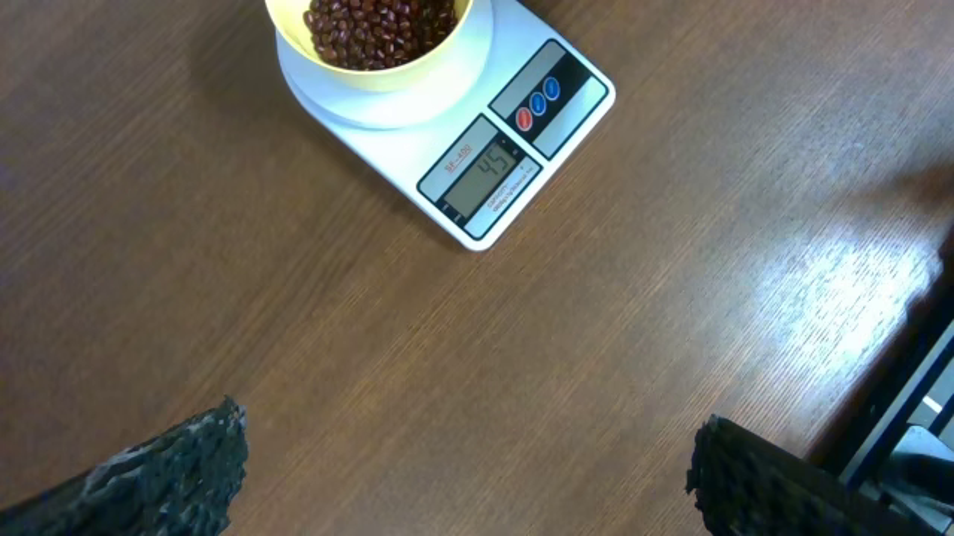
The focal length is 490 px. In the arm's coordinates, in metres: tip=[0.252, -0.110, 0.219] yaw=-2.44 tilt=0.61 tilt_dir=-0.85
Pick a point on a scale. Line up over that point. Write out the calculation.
Scale: pixel (468, 139)
Spot straight below the gripper: (481, 372)
Gap right in the image ≈ -0.008 m
Gap up in the image ≈ 0.152 m
Image right, in the arm's axes = (cos(yaw), sin(yaw)) = (cos(-2.44), sin(-2.44)) = (-0.764, -0.645)
Image up, in the arm's axes = (-sin(yaw), cos(yaw)) = (0.645, -0.764)
Move = gap right * image right + gap up * image up = -0.008 * (-0.764, -0.645) + 0.152 * (0.645, -0.764) = (0.104, -0.111) m
Goal = tip + move = (0.252, -0.110) + (0.104, -0.111) = (0.356, -0.221) m
Distance to move = sqrt(0.104^2 + (-0.111)^2) = 0.152 m
Lined up already (within 0.02 m)? 0.152 >= 0.02, so no
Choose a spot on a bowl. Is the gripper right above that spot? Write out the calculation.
Bowl: pixel (395, 79)
Spot straight below the gripper: (481, 372)
Gap right in the image ≈ -0.049 m
Gap up in the image ≈ 0.167 m
Image right, in the arm's axes = (cos(yaw), sin(yaw)) = (cos(-2.44), sin(-2.44)) = (-0.764, -0.645)
Image up, in the arm's axes = (-sin(yaw), cos(yaw)) = (0.645, -0.764)
Move = gap right * image right + gap up * image up = -0.049 * (-0.764, -0.645) + 0.167 * (0.645, -0.764) = (0.145, -0.096) m
Goal = tip + move = (0.252, -0.110) + (0.145, -0.096) = (0.397, -0.206) m
Distance to move = sqrt(0.145^2 + (-0.096)^2) = 0.174 m
Lined up (within 0.02 m)? 0.174 >= 0.02, so no
